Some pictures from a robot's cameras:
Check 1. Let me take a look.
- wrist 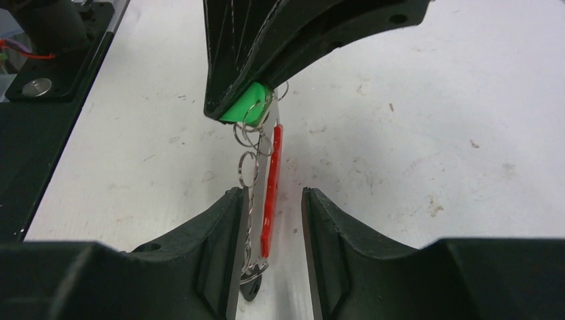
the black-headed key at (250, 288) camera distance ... 207 millimeters.
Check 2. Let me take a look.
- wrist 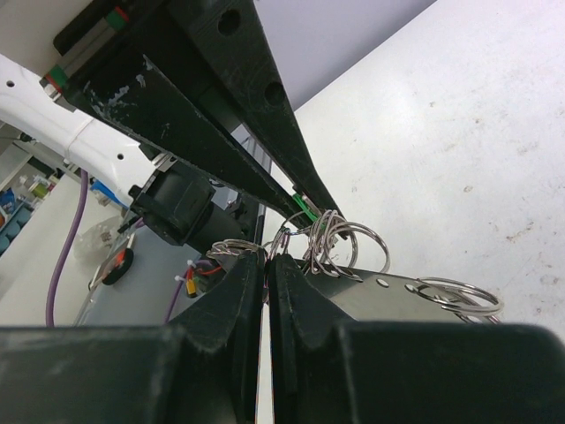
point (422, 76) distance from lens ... 449 millimeters.
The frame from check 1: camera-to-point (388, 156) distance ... 289 millimeters.
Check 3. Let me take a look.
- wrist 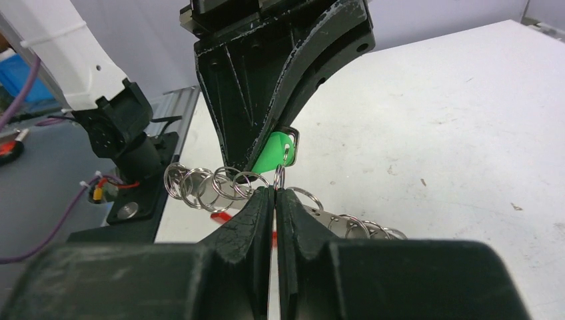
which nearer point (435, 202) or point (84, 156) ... Point (435, 202).
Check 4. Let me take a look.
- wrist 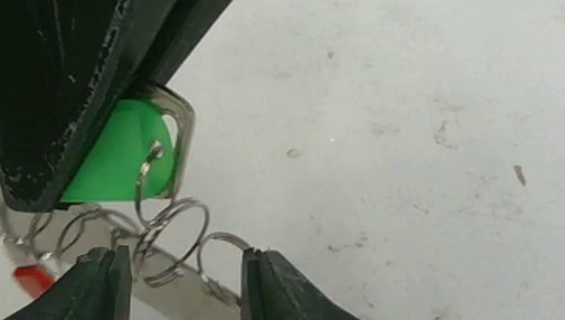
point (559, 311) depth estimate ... 296 millimeters.
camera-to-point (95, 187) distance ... 146 millimeters.
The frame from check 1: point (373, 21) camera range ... 126 millimeters.
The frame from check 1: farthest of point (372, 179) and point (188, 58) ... Point (188, 58).
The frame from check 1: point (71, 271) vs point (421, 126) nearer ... Point (71, 271).
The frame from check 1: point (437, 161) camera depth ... 286 millimeters.
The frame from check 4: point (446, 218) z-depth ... 327 millimeters.
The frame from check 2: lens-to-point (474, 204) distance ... 291 millimeters.
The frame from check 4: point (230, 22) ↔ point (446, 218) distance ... 182 millimeters.
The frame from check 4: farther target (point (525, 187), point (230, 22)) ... Point (230, 22).
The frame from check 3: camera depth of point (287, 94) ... 163 millimeters.
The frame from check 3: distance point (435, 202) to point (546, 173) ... 130 millimeters.
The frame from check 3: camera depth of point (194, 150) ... 505 millimeters.
